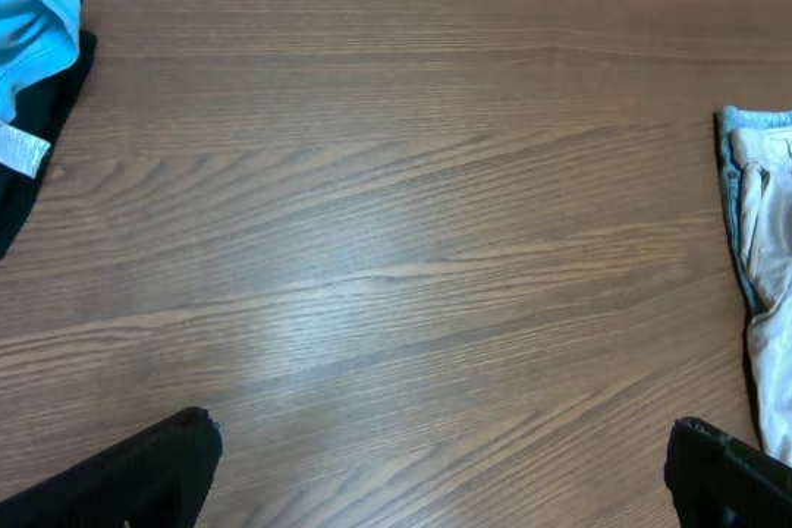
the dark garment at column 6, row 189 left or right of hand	Left.
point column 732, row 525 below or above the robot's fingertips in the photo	Below.
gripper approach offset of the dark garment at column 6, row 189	0.229 m.
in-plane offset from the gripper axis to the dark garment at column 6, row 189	Left: 0.288 m, then down: 0.020 m.
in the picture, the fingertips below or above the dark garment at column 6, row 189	Below.
